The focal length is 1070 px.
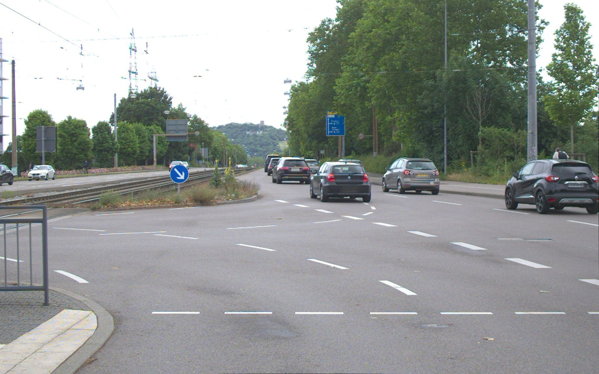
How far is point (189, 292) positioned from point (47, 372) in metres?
4.88

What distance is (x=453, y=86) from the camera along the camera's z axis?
62.5 m

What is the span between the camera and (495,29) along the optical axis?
6727 cm

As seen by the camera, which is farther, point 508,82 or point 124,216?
point 508,82

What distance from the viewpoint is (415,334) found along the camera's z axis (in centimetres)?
975

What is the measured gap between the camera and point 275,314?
10.9 metres

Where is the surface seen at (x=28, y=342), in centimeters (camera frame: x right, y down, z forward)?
(-226, 133, 896)

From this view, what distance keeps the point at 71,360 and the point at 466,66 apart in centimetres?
5564

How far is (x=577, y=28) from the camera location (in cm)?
4767

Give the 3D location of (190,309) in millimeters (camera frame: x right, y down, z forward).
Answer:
(-1117, 1313, 11145)

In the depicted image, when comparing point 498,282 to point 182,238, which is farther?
point 182,238

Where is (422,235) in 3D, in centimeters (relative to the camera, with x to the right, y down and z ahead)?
(257, 106, 2197)

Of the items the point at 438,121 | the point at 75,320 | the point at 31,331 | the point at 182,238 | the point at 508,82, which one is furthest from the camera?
the point at 438,121

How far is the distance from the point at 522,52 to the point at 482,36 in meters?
2.99

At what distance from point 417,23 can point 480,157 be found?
12.9 m

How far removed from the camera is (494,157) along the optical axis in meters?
58.3

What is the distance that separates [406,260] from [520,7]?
184 ft

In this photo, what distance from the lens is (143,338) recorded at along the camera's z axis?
9.45 m

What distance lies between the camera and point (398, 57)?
69.5 m

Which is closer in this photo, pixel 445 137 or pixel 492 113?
pixel 492 113

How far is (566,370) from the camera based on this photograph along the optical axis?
26.5 feet

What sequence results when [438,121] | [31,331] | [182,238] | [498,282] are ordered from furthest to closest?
[438,121] > [182,238] > [498,282] > [31,331]

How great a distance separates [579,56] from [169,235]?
101 ft
